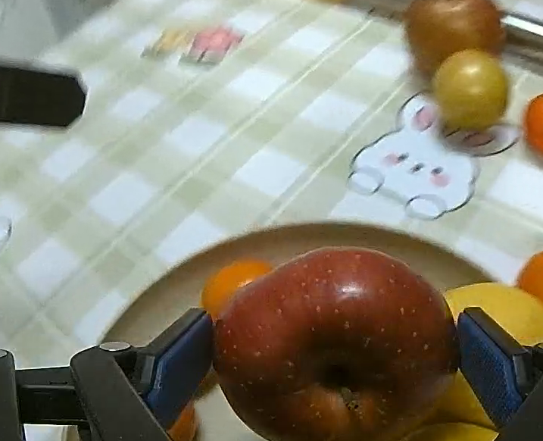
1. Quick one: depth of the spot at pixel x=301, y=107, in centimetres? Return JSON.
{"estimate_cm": 38.0}
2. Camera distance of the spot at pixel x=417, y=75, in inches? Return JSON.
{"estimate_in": 15.0}
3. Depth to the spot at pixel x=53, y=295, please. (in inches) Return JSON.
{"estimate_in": 12.4}
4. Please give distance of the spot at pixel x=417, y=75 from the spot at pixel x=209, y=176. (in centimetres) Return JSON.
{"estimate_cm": 16.2}
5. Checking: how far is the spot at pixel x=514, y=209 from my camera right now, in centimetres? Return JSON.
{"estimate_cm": 29.1}
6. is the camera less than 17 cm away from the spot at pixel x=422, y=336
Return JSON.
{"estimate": true}
